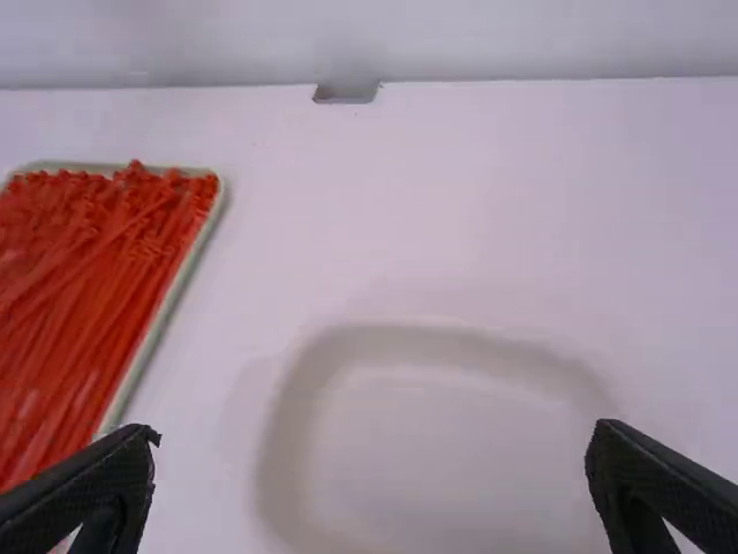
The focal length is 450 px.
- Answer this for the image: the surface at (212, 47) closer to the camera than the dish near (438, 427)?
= nope
